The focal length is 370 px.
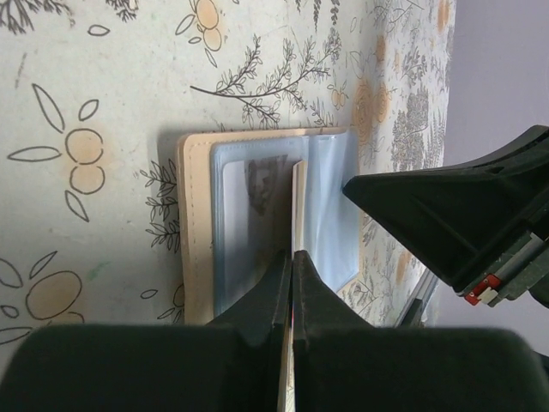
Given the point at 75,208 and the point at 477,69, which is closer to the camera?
the point at 75,208

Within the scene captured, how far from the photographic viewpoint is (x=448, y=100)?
0.538 m

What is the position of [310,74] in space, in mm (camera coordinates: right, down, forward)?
(18, -65, 183)

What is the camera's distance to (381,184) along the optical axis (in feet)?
0.681

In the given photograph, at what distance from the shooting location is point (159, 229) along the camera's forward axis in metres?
0.116

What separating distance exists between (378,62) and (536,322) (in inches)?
23.50

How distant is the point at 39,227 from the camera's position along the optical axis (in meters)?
0.087

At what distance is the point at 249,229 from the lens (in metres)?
0.148

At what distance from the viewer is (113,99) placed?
98mm

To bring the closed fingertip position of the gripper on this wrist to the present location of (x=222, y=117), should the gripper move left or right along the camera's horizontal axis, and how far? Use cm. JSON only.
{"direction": "left", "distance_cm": 2.6}

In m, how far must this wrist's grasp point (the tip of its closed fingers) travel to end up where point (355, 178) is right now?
0.084

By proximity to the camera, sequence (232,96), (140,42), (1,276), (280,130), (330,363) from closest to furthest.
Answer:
(330,363) → (1,276) → (140,42) → (232,96) → (280,130)

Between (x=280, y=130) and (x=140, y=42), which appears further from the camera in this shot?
(x=280, y=130)

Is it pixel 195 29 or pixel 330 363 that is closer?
pixel 330 363

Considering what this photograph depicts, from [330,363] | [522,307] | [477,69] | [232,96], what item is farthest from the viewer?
[522,307]

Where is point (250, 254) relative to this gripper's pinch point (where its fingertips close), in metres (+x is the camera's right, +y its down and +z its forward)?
(-0.018, -0.001, 0.002)

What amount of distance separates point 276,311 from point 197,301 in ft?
0.166

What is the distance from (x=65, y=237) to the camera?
0.303 feet

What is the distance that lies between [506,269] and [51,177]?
7.88 inches

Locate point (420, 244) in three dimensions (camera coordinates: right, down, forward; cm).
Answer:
(8.5, 2.2, 20.7)

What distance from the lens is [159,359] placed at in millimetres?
32

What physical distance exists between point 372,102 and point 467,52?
0.403 m

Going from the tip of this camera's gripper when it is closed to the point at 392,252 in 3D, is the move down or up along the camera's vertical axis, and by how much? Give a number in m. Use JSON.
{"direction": "down", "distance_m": 0.027}

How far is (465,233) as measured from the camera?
0.649 feet

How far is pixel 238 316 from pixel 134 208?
0.048m

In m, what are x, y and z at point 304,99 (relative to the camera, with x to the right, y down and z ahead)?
(0.015, -0.052, 0.180)
